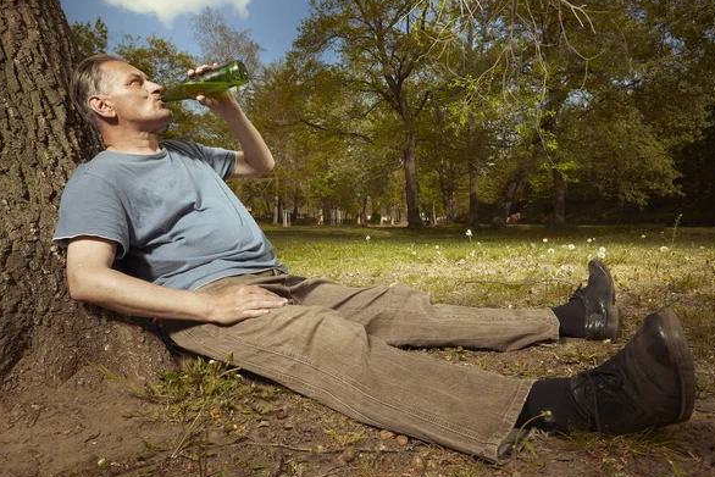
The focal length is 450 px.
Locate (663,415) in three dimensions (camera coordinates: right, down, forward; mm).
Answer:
(1178, 682, 1740)

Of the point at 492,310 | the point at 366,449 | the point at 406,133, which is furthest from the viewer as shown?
the point at 406,133

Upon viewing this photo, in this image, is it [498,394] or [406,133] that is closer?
[498,394]

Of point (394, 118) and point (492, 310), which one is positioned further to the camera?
point (394, 118)

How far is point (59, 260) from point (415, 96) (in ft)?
81.7

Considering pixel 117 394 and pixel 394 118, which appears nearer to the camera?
pixel 117 394

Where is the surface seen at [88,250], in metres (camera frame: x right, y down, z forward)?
(-1.27, 0.06, 2.13)

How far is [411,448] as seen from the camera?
1.96 metres

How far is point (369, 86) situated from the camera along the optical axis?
23397mm

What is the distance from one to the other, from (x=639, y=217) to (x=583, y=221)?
17.7 ft

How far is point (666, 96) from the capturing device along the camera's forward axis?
1959 cm

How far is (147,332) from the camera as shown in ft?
8.22

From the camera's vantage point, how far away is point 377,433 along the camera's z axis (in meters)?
2.06

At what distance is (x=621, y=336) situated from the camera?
10.7 feet

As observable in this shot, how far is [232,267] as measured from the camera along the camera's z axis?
2.56 meters

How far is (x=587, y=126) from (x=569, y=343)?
17326mm

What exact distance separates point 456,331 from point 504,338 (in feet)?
1.06

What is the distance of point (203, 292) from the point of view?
2.42 meters

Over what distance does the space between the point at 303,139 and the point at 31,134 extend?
23567 millimetres

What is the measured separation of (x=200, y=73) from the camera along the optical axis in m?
3.00

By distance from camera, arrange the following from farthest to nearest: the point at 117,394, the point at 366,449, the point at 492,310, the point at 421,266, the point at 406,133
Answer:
the point at 406,133 → the point at 421,266 → the point at 492,310 → the point at 117,394 → the point at 366,449

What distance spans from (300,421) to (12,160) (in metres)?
2.00

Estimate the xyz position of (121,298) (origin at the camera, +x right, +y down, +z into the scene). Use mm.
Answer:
(-1118, 283, 2130)
